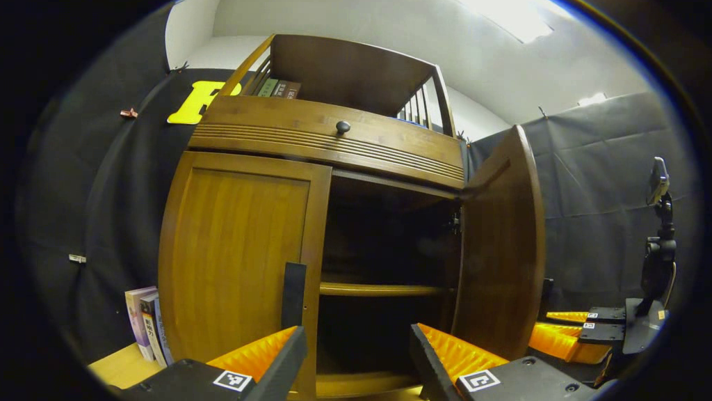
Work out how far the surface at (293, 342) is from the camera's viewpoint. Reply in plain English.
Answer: The surface at (293, 342) sits 10.7 cm from the camera.
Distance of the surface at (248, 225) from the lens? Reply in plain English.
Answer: The surface at (248, 225) has a depth from the camera of 32.9 cm.
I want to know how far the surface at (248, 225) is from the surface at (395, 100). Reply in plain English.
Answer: The estimated distance from the surface at (395, 100) to the surface at (248, 225) is 84.0 cm.
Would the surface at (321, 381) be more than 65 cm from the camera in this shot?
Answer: no
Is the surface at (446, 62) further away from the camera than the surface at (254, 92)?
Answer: yes
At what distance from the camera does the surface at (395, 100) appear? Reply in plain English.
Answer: From where the picture was taken, the surface at (395, 100) is about 87.2 cm away.
